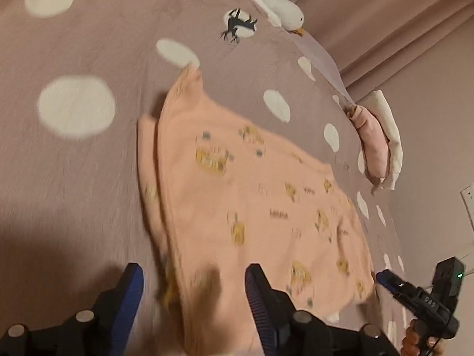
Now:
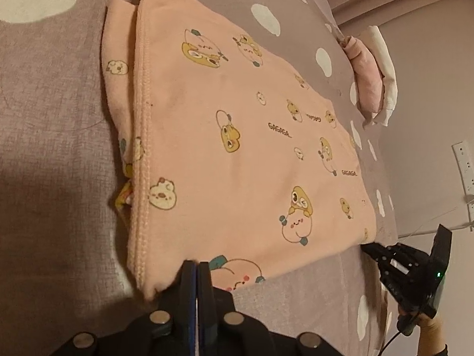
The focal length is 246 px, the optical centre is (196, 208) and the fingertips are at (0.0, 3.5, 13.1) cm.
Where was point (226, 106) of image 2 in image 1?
[233, 205]
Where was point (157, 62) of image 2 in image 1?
[177, 182]
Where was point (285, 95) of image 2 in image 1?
[284, 178]
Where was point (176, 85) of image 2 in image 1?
[192, 198]
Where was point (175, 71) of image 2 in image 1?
[191, 185]
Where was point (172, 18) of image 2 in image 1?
[187, 129]
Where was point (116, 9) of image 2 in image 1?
[144, 127]
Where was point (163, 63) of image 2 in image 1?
[181, 181]
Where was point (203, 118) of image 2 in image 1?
[214, 222]
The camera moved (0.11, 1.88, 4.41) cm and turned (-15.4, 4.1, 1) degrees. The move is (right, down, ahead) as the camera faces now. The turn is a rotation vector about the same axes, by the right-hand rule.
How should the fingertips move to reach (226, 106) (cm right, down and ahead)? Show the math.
In image 1: (233, 205)
Lens distortion: too large to triangulate
Depth ≈ 15.3 cm
Right of the camera ≈ 2.0 cm
Down from the camera ≈ -6.8 cm
From the fingertips = (right, down, depth) − fingertips = (2.0, -6.8, 15.3) − (0.0, 3.5, 13.1) = (2.0, -10.3, 2.2) cm
Would the fingertips close on that exact spot? no
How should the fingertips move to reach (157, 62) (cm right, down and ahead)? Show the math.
In image 1: (177, 182)
Lens distortion: too large to triangulate
Depth ≈ 12.1 cm
Right of the camera ≈ -2.2 cm
Down from the camera ≈ -8.3 cm
From the fingertips = (right, down, depth) − fingertips = (-2.2, -8.3, 12.1) − (0.0, 3.5, 13.1) = (-2.2, -11.8, -1.0) cm
Would the fingertips close on that exact spot? no
